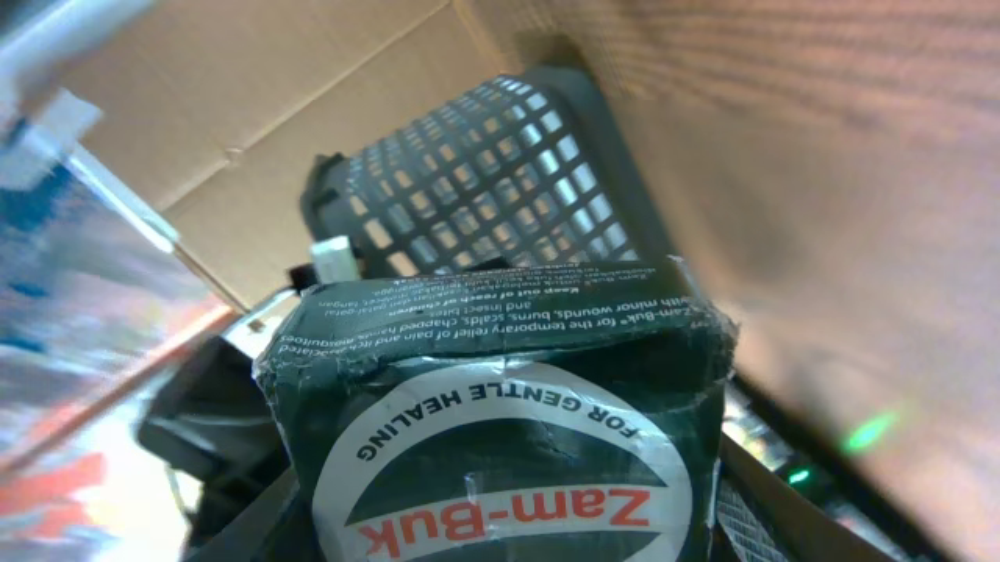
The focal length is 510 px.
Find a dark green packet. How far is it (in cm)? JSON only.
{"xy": [494, 398], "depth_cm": 6.2}
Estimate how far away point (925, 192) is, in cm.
20.0
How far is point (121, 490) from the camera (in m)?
0.972
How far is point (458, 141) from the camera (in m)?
0.461
